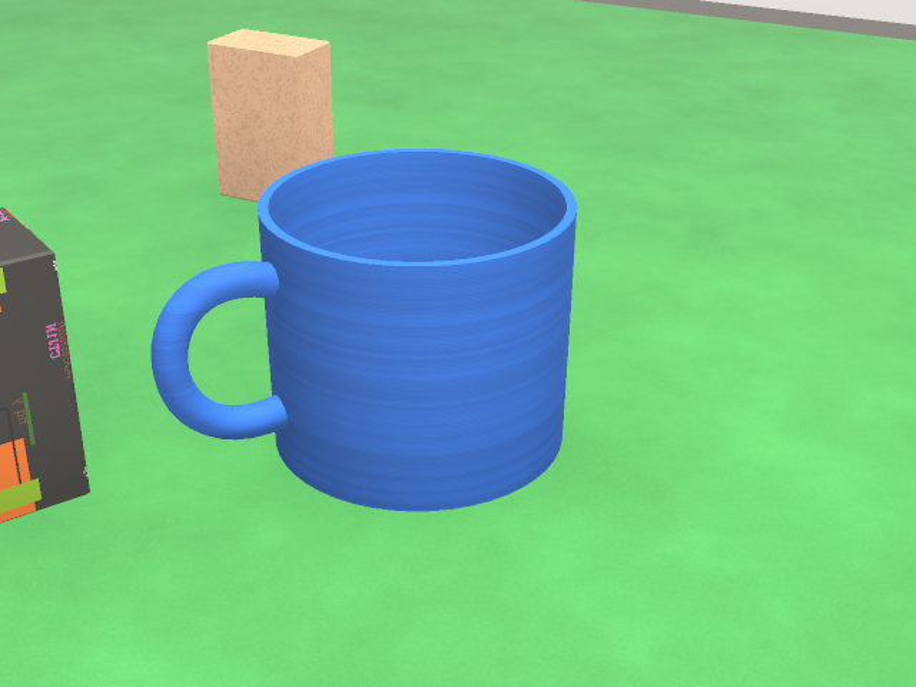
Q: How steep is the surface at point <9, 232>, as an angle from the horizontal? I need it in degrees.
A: 0
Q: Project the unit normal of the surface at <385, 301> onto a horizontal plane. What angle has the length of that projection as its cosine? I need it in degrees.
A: 0
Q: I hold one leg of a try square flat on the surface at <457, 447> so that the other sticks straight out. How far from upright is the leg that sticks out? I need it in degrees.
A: 89
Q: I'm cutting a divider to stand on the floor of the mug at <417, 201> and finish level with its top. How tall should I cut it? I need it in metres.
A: 0.071
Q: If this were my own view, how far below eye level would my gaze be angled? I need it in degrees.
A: 28
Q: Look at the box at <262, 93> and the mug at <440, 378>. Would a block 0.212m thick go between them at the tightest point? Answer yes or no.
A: No.
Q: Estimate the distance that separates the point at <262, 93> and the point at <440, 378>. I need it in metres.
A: 0.245
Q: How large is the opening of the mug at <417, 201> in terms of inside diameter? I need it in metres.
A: 0.085
